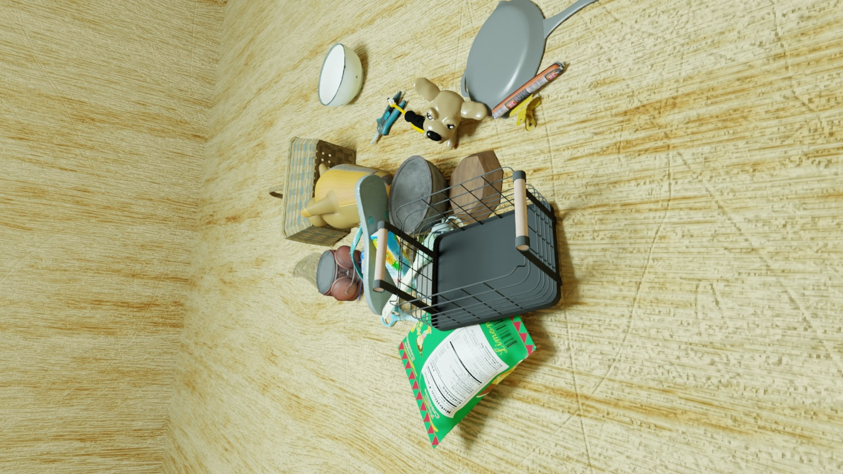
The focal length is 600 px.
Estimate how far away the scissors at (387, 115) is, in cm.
131.5
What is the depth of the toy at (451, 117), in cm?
105.1
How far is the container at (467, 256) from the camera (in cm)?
83.9
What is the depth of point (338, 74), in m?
1.449
